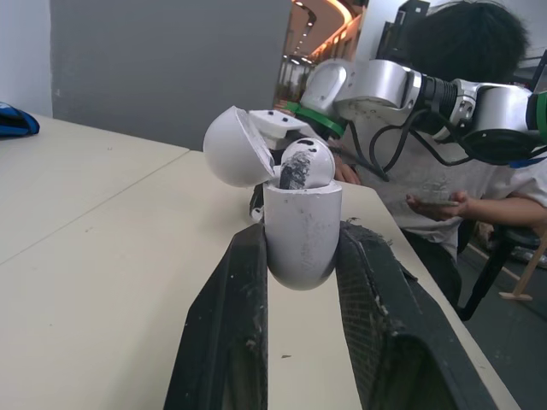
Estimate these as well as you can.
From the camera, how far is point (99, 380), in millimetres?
~183 mm
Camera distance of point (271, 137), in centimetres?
~34.9 cm
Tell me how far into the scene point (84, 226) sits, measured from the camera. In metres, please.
~0.334 m
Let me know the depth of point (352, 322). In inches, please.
~2.9 in
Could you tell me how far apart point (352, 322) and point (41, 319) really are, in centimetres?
~22.2 cm
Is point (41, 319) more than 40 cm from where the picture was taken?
Nope
